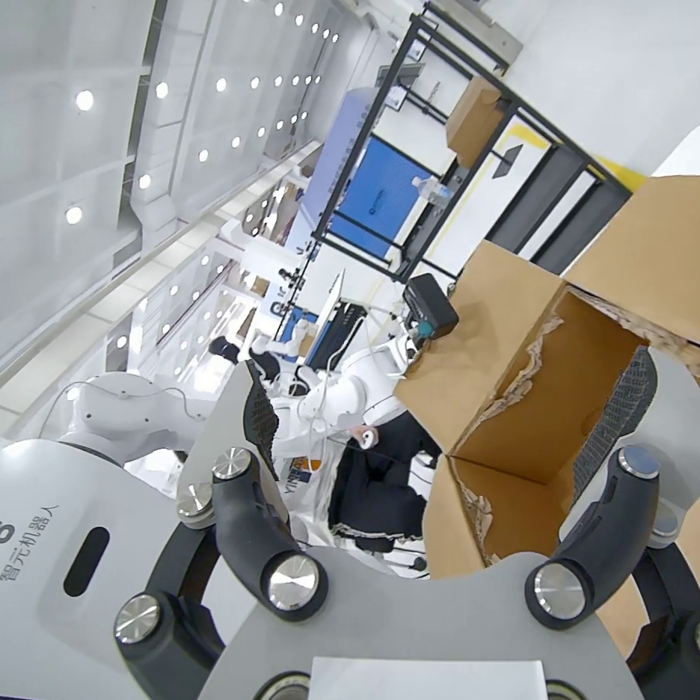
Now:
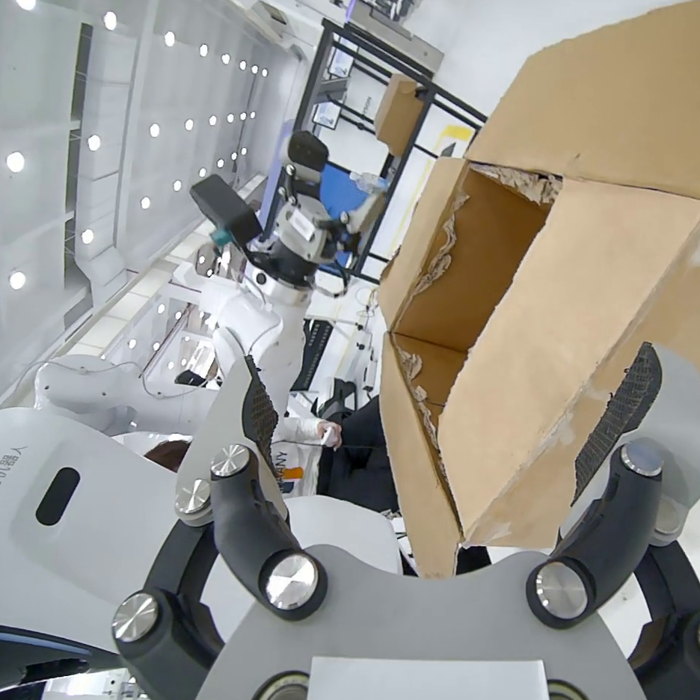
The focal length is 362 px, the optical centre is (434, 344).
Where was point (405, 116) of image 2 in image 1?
[482, 126]
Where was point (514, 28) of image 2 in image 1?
[605, 32]
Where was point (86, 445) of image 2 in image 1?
[119, 496]
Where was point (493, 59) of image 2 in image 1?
[576, 61]
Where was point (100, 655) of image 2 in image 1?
out of view
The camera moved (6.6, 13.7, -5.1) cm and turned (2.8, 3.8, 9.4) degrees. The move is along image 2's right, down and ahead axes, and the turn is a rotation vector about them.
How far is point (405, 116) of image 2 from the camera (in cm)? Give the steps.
In image 1: (482, 126)
Lens distortion: too large to triangulate
Depth by eye ≈ 125.0 cm
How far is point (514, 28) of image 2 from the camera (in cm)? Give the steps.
In image 1: (605, 32)
Lens distortion: too large to triangulate
Depth by eye ≈ 237.2 cm
